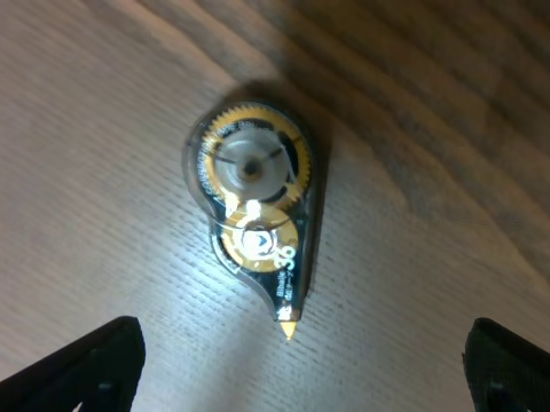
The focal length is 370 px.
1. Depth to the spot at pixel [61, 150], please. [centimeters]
16.1 centimeters
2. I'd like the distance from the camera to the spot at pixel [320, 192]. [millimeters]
144 millimeters
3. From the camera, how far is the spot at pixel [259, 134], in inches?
5.1 inches
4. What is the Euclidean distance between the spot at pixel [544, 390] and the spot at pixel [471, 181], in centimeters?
8.5 centimeters
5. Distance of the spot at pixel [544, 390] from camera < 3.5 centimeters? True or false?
false
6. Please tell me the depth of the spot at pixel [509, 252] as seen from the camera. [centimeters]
13.8 centimeters
